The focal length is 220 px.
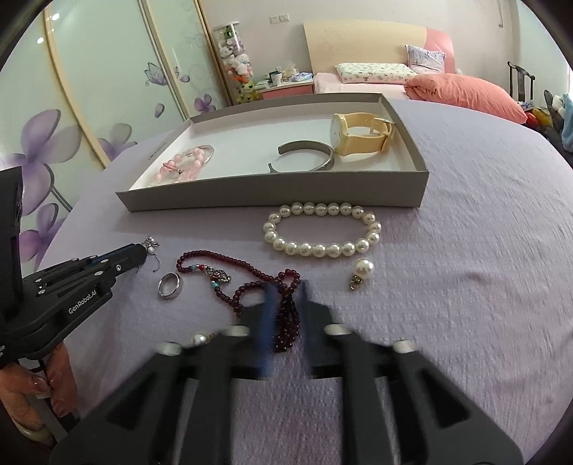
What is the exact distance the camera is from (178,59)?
1.095 m

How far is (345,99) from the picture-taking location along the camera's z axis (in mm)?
271

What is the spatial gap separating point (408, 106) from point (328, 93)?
0.496 feet

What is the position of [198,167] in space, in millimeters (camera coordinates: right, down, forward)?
(-105, -79, 245)

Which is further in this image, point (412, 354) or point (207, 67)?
point (207, 67)

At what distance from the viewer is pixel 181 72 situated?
1167 mm

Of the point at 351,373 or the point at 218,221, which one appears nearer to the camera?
the point at 351,373

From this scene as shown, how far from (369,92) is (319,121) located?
1.284 m

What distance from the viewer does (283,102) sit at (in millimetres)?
296

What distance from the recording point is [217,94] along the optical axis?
1.714 meters

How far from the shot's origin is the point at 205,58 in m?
1.418

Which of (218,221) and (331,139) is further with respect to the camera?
(331,139)

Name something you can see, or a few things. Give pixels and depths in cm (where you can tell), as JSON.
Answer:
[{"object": "loose pearl pendant", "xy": [362, 272], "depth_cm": 12.3}, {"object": "dark red bead necklace", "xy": [251, 283]}, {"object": "silver ring", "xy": [170, 285]}, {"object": "pearl bracelet", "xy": [322, 229]}]

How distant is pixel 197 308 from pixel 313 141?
0.638ft

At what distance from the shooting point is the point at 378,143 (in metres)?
0.192

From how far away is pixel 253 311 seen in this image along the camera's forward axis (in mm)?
100

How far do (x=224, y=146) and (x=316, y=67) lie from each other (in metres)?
1.948

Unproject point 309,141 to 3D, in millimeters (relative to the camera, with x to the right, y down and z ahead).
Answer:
(26, -99, 224)
